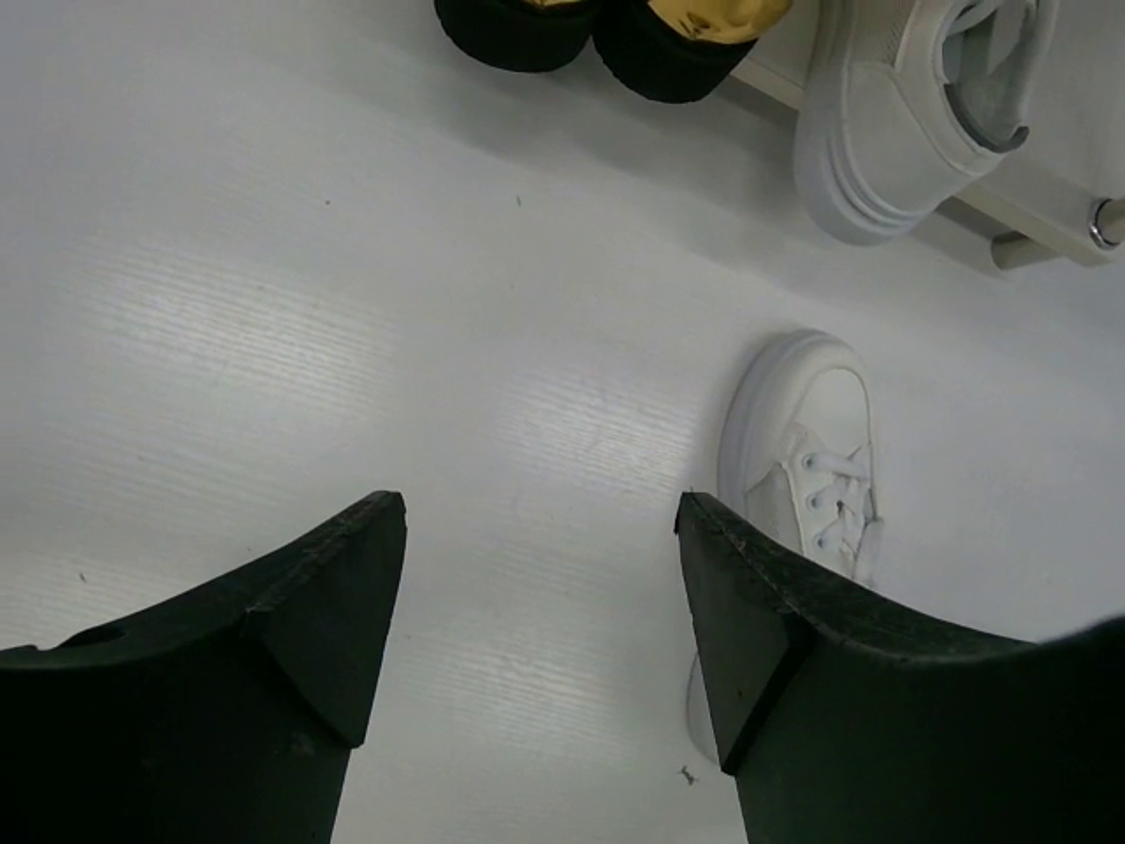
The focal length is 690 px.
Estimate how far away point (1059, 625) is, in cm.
46.9
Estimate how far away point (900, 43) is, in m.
0.279
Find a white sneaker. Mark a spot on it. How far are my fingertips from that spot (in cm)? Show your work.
Where the fingertips would meet: at (540, 506), depth ≈ 14.9 cm
White sneaker: at (920, 87), depth ≈ 26.9 cm
Ahead = object depth − fingertip depth = 26.9 − 14.9 = 12.0 cm
Right of the fingertips ≈ 14.5 cm
Down from the fingertips ≈ -15.2 cm
Distance = √(ahead² + right² + down²) = √(12.0² + 14.5² + (-15.2)²) = 24.2 cm
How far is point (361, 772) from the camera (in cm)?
32.3
